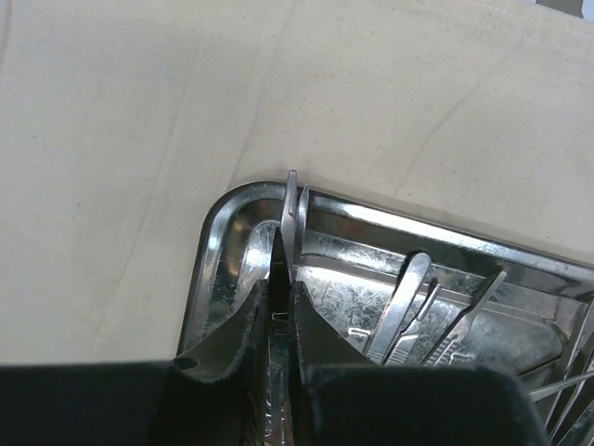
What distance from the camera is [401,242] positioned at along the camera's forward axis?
183 mm

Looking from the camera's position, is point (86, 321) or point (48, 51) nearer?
point (48, 51)

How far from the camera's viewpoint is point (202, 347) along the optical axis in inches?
3.32

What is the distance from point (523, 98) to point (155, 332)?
0.222 m

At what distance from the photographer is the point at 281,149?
173 millimetres

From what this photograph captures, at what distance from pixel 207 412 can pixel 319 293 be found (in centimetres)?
13.3

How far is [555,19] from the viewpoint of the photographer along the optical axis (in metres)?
0.155

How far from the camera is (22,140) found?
0.580ft

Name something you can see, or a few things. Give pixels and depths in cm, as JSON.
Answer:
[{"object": "steel tray", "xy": [418, 226], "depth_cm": 17.8}]

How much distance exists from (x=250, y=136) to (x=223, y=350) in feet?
0.379

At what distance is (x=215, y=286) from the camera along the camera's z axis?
19.3 centimetres

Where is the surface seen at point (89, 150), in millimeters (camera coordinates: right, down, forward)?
(-105, -37, 177)

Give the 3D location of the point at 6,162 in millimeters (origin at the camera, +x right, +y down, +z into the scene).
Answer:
(-149, -32, 180)

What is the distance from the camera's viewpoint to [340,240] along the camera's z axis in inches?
7.24

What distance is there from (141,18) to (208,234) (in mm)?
103

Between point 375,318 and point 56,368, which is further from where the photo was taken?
point 375,318

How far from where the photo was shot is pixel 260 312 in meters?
0.115

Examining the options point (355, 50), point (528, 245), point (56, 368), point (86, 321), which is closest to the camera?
point (56, 368)
